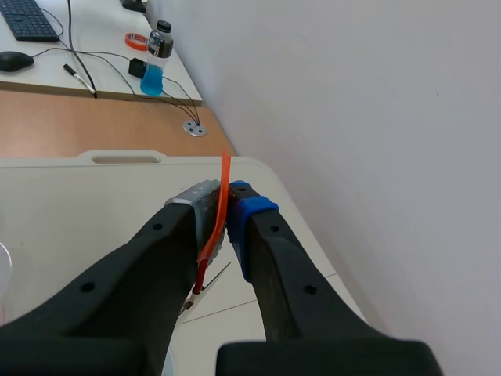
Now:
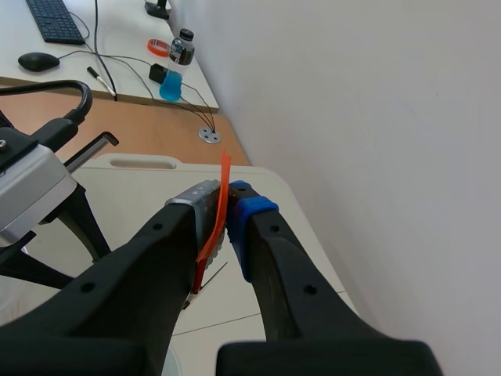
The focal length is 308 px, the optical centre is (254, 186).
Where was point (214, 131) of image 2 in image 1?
[198, 124]
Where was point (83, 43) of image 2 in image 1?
[57, 40]
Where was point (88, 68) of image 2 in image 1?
[65, 66]
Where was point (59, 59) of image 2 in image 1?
[33, 57]
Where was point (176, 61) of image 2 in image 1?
[155, 54]
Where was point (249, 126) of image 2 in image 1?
[233, 117]
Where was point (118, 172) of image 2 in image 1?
[101, 169]
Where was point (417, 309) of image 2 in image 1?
[407, 286]
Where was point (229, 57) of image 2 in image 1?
[209, 48]
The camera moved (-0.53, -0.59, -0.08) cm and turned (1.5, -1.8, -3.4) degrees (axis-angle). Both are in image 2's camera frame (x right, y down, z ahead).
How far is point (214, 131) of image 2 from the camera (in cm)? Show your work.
Same point in image 1: (198, 124)
Lens distortion: small
Without the rotation = (198, 124) rotated by (-1.5, 1.8, 3.4) degrees = (212, 130)
Disparity in x = 212 − 214 = -2 px, too small to triangulate
Estimated depth ≈ 98.7 cm
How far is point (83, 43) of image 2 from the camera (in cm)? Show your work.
Same point in image 1: (57, 40)
Lens distortion: small
Without the rotation = (57, 40) rotated by (-1.5, 1.8, 3.4) degrees = (81, 42)
Disparity in x = 81 − 83 = -2 px, too small to triangulate
Estimated depth ≈ 97.5 cm
